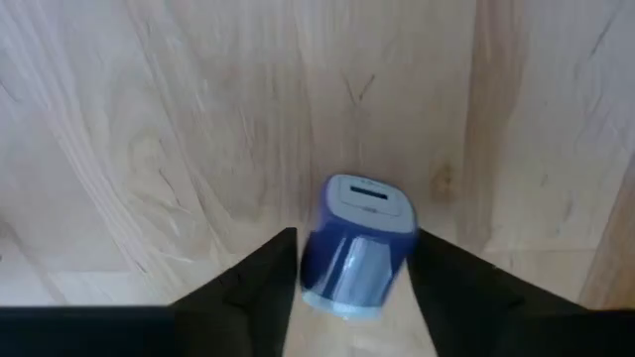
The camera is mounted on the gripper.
Question: Work out how long the small blue block at pixel <356, 243> is.
Answer: Best guess, 43 mm.

Question: Is the small blue block at pixel <356, 243>'s width under 16 mm?
Answer: No.

